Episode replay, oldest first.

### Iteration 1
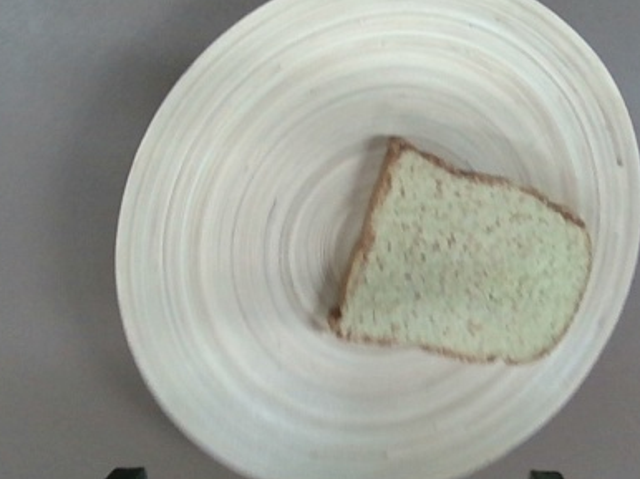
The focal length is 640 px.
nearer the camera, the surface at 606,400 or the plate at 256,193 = plate at 256,193

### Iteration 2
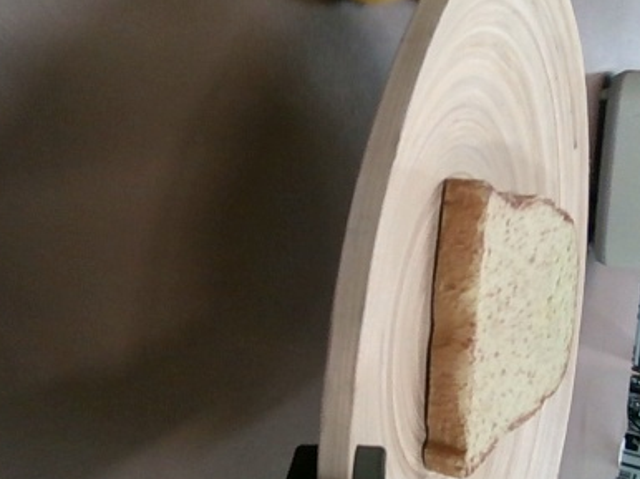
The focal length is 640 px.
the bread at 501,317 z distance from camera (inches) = 9.5
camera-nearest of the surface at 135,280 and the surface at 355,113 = surface at 135,280
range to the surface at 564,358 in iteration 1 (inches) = 15.7
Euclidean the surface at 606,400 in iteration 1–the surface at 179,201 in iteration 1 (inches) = 13.8
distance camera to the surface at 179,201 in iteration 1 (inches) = 13.0
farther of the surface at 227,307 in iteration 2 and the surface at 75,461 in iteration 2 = surface at 227,307 in iteration 2
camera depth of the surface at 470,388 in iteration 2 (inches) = 8.9
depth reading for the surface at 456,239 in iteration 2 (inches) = 8.9
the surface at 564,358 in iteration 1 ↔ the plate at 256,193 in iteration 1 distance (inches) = 8.7
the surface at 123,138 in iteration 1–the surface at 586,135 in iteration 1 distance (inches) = 10.2
